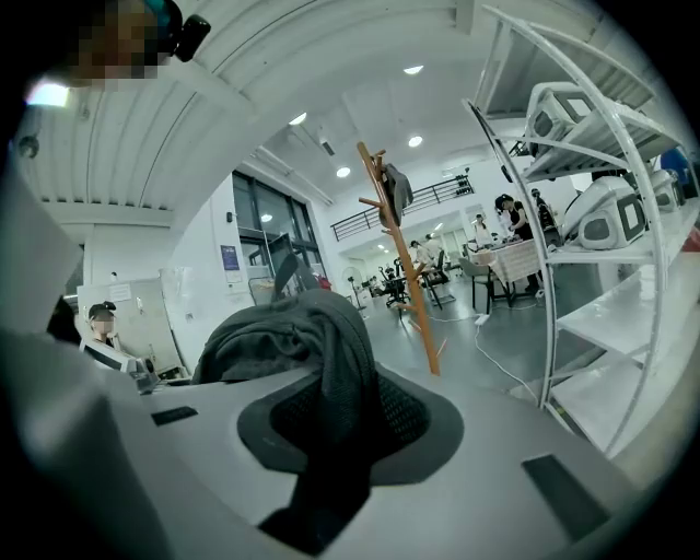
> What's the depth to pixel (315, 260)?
5.558 meters
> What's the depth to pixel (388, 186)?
0.557 meters
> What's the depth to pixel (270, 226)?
3.931 meters
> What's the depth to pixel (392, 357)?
1.689 meters
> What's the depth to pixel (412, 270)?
0.538 meters
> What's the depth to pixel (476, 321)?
1.663 meters
